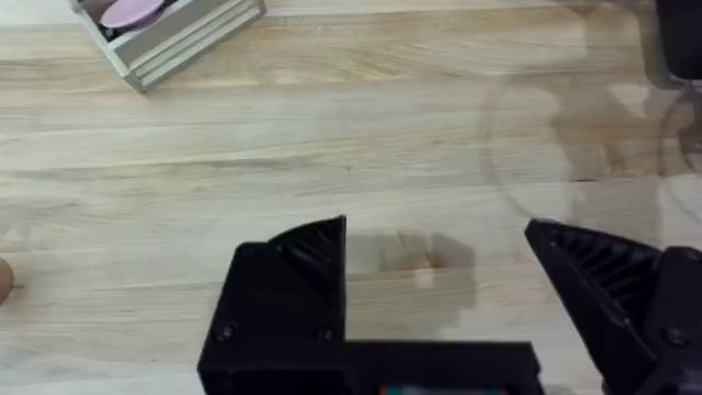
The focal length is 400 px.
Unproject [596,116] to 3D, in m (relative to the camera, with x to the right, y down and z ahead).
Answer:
(0.303, -0.104, 0.487)

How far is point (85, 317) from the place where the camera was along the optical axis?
0.43 metres

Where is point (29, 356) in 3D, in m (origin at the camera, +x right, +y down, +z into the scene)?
(-0.340, 0.164, 0.426)

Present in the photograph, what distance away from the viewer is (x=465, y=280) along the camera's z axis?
1.460 feet

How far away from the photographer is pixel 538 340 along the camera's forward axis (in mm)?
433

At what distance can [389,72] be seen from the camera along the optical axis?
1.627ft

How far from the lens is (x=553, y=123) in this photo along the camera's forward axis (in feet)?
1.59

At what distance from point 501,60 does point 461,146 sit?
0.417 ft

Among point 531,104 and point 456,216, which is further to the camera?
point 531,104

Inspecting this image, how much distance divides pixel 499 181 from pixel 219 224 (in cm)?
32.8

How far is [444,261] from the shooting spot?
1.473 ft

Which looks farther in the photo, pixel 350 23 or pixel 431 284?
pixel 350 23

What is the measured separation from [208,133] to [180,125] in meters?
0.04

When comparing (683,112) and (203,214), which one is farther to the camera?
(683,112)

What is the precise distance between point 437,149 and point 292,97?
0.19 metres

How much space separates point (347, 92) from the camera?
49.0 cm

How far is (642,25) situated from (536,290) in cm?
37.2

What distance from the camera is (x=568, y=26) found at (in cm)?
51.2

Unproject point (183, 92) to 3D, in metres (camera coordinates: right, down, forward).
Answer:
(-0.201, -0.133, 0.488)

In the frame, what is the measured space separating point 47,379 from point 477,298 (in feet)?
1.53

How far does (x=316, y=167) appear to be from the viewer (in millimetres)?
470
